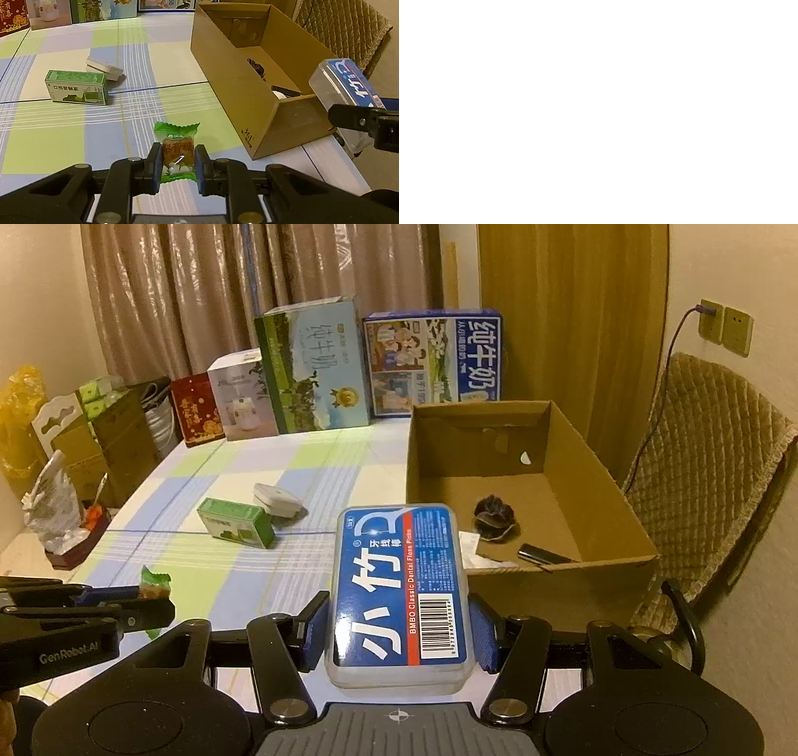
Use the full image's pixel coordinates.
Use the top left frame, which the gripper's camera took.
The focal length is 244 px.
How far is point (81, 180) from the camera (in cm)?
8.1
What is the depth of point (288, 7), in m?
1.02
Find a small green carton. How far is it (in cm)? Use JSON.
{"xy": [77, 87], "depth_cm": 40.5}
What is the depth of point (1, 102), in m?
0.40
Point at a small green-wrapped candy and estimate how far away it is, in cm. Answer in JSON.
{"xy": [177, 149], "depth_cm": 14.7}
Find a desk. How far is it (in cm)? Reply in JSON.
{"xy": [56, 144], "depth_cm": 35.5}
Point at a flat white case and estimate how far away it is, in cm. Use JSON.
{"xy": [105, 68], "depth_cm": 43.6}
